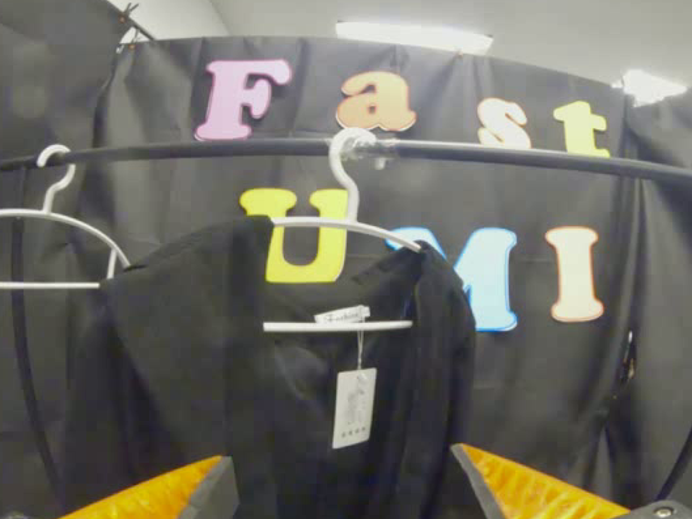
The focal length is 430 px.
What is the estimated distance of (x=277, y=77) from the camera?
1.237 meters

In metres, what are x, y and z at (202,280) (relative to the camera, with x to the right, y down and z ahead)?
(-0.103, 0.018, 0.286)

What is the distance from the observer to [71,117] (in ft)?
3.364

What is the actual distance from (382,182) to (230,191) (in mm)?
446

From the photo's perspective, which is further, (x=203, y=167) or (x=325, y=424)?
(x=203, y=167)

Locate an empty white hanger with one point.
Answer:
[4,237]

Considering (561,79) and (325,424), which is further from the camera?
(561,79)

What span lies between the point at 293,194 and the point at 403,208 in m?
0.319

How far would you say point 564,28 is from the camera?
92.84 inches

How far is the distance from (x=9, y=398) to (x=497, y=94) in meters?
1.725

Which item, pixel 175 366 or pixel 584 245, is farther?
pixel 584 245

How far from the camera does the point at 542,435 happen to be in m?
1.044

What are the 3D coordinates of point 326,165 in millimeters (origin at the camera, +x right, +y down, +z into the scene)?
(-58, -317, 1208)

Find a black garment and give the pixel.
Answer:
[274,426]

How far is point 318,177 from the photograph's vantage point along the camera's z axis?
3.933 feet

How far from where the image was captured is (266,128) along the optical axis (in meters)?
1.234

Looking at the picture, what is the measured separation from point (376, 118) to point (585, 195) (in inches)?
27.26

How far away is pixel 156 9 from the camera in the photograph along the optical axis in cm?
193.9

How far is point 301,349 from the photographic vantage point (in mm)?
384

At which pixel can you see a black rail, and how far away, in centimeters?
(416, 150), 37.0 centimeters
